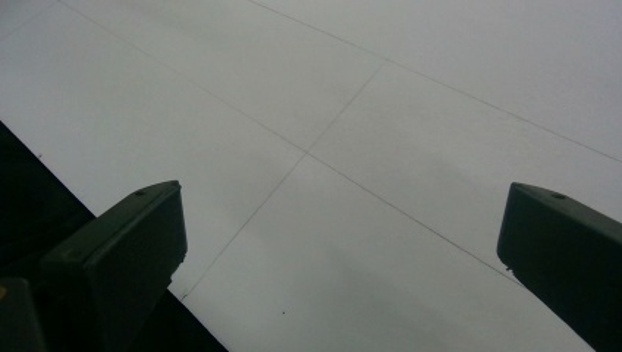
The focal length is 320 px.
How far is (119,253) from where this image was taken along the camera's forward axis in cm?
6.2

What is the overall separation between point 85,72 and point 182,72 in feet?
0.28

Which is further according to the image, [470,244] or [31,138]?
[31,138]

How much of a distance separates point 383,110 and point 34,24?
32.8 centimetres

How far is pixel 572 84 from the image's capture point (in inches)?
7.89

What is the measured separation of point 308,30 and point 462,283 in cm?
20.6

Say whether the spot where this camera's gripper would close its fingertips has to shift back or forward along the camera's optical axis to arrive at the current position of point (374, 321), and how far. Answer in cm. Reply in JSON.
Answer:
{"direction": "forward", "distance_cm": 4.3}

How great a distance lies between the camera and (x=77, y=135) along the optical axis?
22.8cm

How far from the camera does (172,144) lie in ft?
0.71

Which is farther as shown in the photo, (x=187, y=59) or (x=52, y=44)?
(x=52, y=44)

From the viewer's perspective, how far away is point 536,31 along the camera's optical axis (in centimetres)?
22.3

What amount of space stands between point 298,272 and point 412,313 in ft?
0.20

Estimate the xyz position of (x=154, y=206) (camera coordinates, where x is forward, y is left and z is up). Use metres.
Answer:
(0.076, 0.037, -0.007)

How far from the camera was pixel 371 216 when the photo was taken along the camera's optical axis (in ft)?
0.58

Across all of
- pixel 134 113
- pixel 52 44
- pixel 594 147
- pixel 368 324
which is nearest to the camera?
pixel 368 324

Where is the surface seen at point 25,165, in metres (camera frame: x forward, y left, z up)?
(0.237, 0.213, 0.008)

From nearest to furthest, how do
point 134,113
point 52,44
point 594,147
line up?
point 594,147, point 134,113, point 52,44

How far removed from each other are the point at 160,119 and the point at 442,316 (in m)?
0.21

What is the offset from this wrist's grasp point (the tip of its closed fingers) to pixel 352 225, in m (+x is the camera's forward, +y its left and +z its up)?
(0.065, -0.015, -0.021)

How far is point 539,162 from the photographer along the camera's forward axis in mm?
180

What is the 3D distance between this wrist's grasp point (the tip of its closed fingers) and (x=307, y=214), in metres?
0.07

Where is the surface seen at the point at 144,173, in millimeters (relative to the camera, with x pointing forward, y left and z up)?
(208, 108, 1)

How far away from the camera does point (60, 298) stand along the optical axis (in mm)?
55

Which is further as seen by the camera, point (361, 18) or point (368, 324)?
point (361, 18)

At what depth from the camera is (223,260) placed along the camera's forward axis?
0.580ft

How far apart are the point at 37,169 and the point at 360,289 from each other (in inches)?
9.57

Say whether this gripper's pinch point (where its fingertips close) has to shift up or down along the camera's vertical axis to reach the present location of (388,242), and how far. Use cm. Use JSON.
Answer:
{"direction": "down", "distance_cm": 2.9}
